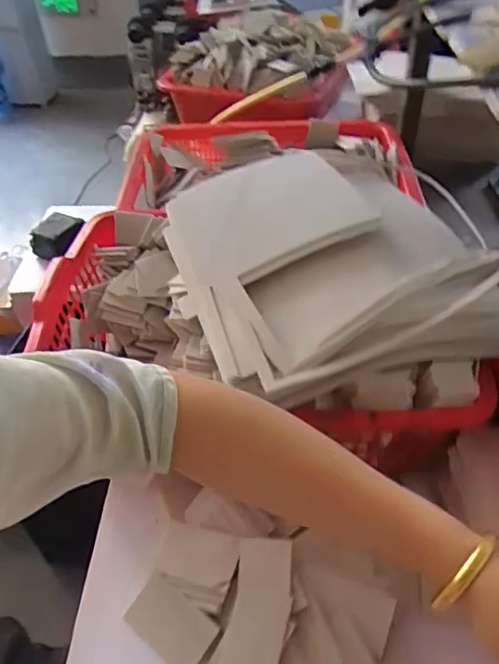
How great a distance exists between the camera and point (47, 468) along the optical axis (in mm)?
308

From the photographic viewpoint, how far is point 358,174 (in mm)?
704

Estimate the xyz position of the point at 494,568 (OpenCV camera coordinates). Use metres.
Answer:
(0.138, 0.134, 0.299)

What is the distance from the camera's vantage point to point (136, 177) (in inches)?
38.26

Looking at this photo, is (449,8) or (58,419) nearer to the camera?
(58,419)

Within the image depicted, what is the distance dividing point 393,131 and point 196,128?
1.181 feet

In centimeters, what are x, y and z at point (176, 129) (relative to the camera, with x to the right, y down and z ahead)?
(-14.4, -39.6, 108.3)

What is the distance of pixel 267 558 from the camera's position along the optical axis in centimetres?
50.3

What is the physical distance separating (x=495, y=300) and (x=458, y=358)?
62 millimetres

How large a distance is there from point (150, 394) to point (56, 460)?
7.1 centimetres

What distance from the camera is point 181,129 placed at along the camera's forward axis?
106.8 centimetres

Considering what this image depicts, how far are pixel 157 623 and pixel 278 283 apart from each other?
0.350m

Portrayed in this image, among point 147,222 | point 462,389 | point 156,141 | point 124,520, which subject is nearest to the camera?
point 462,389

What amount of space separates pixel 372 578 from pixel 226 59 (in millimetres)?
1036

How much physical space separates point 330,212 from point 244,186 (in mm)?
102

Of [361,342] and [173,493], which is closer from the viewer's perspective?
[361,342]

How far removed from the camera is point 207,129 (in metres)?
1.028

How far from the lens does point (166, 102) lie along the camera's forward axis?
213.8 centimetres

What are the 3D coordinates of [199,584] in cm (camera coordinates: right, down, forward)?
(-4.9, 24.8, 51.4)

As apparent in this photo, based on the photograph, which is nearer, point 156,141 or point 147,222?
point 147,222

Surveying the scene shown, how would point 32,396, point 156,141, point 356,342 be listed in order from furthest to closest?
point 156,141
point 356,342
point 32,396

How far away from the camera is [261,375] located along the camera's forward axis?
46.4cm

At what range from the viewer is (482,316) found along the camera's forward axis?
49.7 cm
